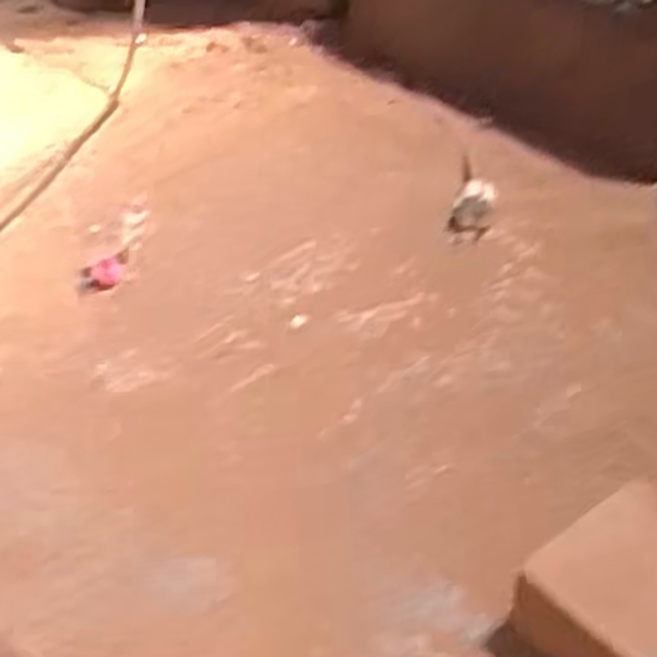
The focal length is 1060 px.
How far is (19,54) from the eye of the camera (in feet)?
4.79

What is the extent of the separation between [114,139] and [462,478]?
62.8 cm

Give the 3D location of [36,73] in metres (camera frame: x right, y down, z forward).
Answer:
(-0.385, -0.337, 1.405)

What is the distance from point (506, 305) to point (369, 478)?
23.7 centimetres

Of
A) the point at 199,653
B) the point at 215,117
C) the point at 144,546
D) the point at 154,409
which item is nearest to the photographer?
the point at 199,653

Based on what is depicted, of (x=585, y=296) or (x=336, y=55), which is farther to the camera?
(x=336, y=55)

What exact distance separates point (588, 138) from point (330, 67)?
35.0cm

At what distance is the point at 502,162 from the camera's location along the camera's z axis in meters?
1.13

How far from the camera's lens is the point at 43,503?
79.0 cm

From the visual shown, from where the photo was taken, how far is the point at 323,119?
1211 mm

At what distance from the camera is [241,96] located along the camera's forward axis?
1.26 meters

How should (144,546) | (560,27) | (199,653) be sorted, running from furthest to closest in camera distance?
(560,27)
(144,546)
(199,653)

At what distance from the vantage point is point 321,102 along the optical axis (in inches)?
49.07

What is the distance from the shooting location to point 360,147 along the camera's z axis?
3.741 feet

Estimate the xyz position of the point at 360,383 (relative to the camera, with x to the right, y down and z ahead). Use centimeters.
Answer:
(2.6, 4.5, 86.7)

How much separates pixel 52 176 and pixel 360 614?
0.67 metres

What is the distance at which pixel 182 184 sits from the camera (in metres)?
1.13

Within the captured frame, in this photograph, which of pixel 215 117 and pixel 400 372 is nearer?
pixel 400 372

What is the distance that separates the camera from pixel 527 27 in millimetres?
1122

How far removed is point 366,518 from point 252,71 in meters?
0.74

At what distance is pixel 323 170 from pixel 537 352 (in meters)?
0.34

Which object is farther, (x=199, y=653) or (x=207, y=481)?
(x=207, y=481)

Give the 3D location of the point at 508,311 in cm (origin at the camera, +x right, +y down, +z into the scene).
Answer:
(15.8, -1.5, 93.6)
